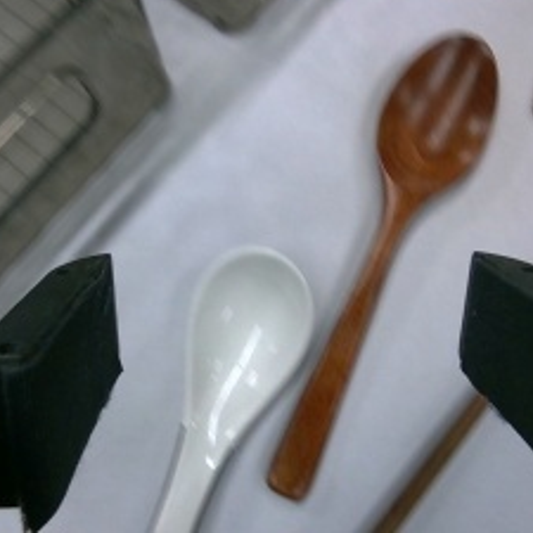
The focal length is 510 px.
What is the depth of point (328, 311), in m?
0.193
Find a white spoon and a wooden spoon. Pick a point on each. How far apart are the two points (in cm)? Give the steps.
White spoon: at (240, 356), depth ≈ 18.0 cm
Wooden spoon: at (408, 202), depth ≈ 19.0 cm
Difference in the image plane ≈ 8.3 cm
Depth difference = 19.0 − 18.0 = 1.0 cm
Total distance = √(difference in the image plane² + depth difference²) = √(8.3² + 1.0²) = 8.4 cm
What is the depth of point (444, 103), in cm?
19.2
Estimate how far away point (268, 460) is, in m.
0.182
